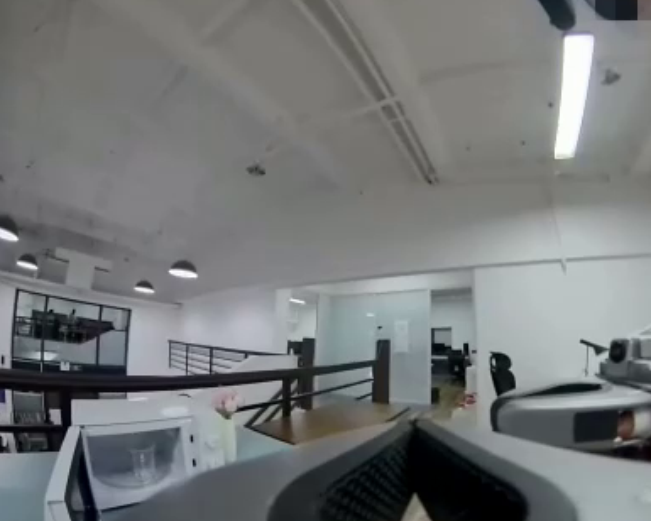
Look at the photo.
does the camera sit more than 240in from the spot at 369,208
no
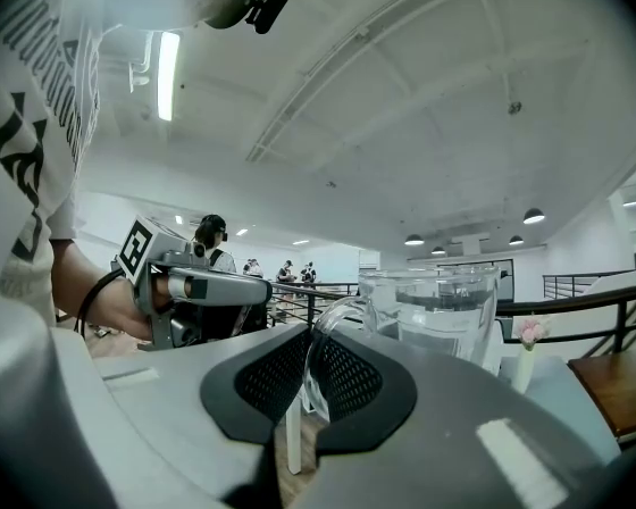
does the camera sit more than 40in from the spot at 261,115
yes
